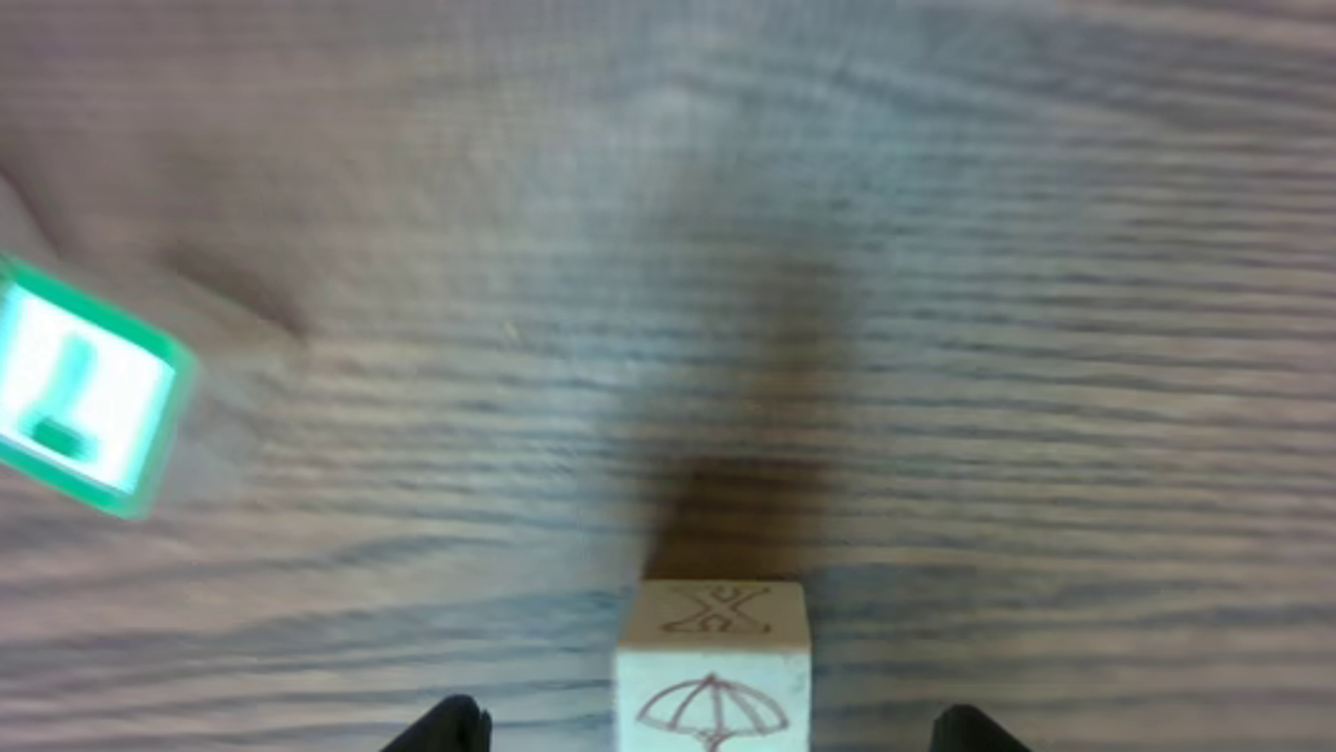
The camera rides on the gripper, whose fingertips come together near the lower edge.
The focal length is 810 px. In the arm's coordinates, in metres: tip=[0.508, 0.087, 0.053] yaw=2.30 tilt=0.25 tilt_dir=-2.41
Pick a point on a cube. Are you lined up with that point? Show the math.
Cube: pixel (712, 653)
Where the gripper would land: (729, 637)
Error right in the picture: about -0.003 m
Error up in the picture: about -0.002 m
Picture right, in the arm's axes = (cos(yaw), sin(yaw)) = (cos(2.30), sin(2.30)) = (-0.666, 0.746)
Picture up, in the arm's axes = (-sin(yaw), cos(yaw)) = (-0.746, -0.666)
Move = error right * picture right + error up * picture up = -0.003 * (-0.666, 0.746) + (-0.002) * (-0.746, -0.666) = (0.003, -0.001) m
Target = tip + move = (0.508, 0.087) + (0.003, -0.001) = (0.511, 0.086) m
Distance to move = sqrt(0.003^2 + (-0.001)^2) = 0.003 m
Lined up (within 0.02 m)? 0.003 < 0.02, so yes
